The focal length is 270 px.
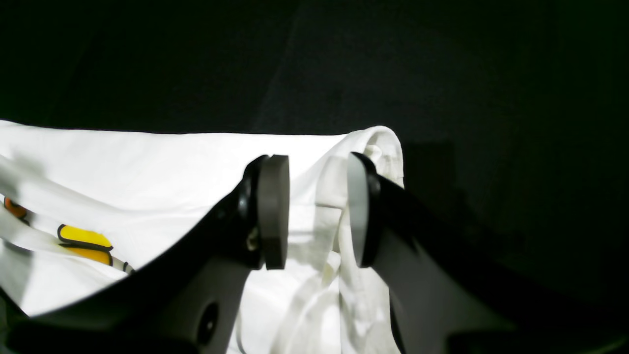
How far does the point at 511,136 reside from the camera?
0.756 ft

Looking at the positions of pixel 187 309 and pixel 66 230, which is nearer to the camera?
pixel 187 309

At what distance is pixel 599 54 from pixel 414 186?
0.206m

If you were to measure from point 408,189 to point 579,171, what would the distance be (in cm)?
14.0

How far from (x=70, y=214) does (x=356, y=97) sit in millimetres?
278

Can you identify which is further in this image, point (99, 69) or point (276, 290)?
point (99, 69)

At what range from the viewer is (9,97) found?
0.951 feet

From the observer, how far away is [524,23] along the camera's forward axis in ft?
0.810

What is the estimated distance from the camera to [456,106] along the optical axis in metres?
0.239

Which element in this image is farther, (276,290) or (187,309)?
(276,290)

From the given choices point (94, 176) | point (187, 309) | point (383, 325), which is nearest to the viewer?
point (187, 309)

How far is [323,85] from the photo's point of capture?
255 millimetres

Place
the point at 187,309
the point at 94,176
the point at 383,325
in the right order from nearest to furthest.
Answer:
the point at 187,309 < the point at 383,325 < the point at 94,176

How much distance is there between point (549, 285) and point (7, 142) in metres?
0.519

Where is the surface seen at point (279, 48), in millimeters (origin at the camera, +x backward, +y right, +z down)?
(-266, -36, -128)

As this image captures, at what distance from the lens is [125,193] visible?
0.254 m

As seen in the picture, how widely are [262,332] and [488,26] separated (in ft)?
1.075

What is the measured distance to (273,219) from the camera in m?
0.083

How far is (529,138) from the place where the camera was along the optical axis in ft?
0.751

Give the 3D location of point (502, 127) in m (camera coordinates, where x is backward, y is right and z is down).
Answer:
(-0.233, 0.162, -0.044)

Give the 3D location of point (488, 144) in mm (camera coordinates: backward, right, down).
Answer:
(-231, 149, -28)

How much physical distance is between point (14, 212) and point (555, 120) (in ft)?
1.644

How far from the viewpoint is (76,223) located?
0.237 metres
